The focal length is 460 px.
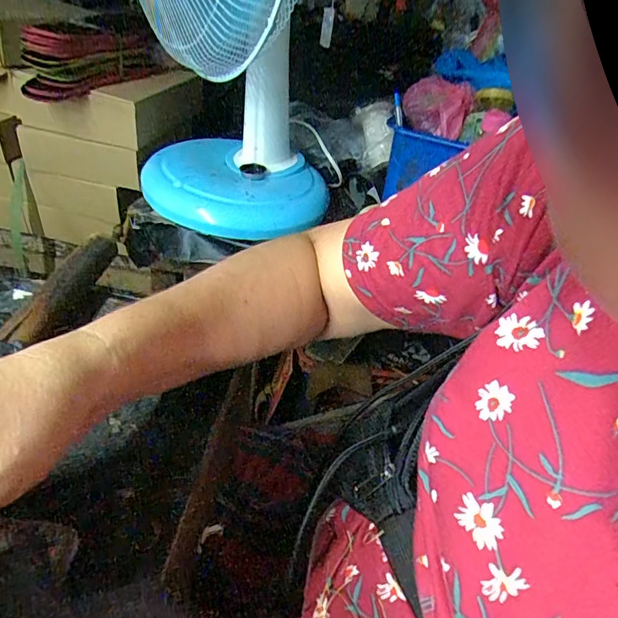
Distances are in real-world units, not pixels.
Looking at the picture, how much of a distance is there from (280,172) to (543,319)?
23.34 inches

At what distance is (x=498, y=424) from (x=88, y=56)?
76.2 centimetres

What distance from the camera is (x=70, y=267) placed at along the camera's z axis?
350 mm

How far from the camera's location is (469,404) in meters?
0.229

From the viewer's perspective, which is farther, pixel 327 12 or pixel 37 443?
pixel 327 12

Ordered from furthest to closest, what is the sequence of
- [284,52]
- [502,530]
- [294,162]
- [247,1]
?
[294,162] → [284,52] → [247,1] → [502,530]

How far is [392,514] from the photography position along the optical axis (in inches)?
11.86

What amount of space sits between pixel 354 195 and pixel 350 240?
522mm

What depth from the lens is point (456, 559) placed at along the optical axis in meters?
0.213

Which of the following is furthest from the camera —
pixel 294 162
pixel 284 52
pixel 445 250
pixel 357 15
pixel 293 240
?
pixel 357 15

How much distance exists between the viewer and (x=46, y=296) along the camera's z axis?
0.316 metres

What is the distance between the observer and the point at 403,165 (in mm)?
663

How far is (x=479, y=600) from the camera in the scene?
199 millimetres

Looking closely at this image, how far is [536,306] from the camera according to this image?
20.2 centimetres

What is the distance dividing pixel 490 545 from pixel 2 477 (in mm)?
198

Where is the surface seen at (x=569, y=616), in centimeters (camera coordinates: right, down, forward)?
(9.7, 11.4, 17.1)

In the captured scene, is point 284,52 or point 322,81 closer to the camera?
point 284,52

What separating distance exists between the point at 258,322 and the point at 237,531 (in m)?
0.164

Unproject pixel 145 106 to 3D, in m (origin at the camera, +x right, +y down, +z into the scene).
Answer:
(-0.272, -0.336, 0.765)

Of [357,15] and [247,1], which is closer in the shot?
[247,1]

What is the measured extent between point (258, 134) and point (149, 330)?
567mm

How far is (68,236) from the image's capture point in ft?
3.017

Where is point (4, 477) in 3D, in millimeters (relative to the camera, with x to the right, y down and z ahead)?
(-107, 59, 161)
